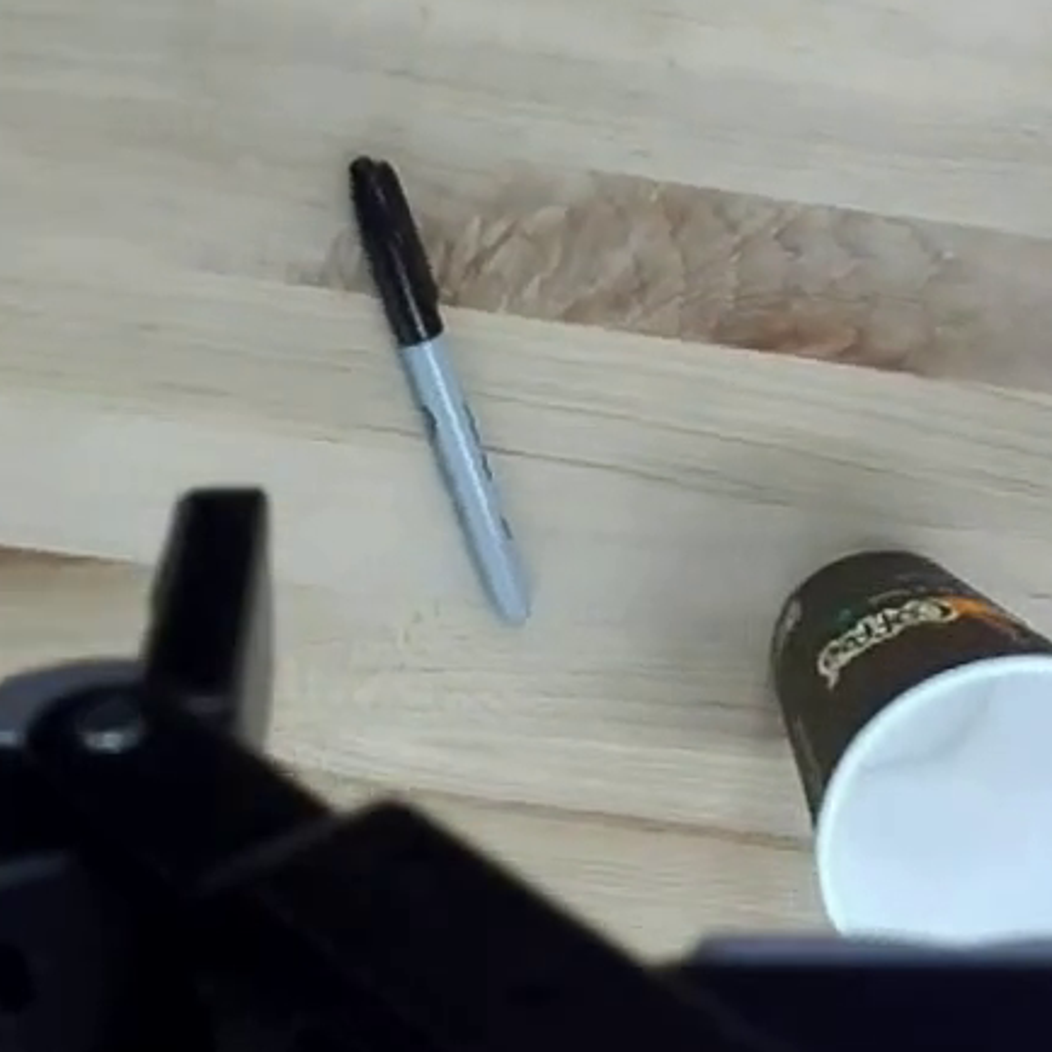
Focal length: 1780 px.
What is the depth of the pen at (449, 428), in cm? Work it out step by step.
Physical size ≈ 13.5 cm
Edge pixels: (364, 159), (512, 623)
Size in the image = √((512 − 364)² + (623 − 159)²) = 487 px
Depth = focal length × physical size / size in the image = 1780 × 13.5 / 487 = 49.3 cm
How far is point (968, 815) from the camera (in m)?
0.40
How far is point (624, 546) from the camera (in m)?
0.50
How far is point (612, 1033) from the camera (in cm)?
8.1
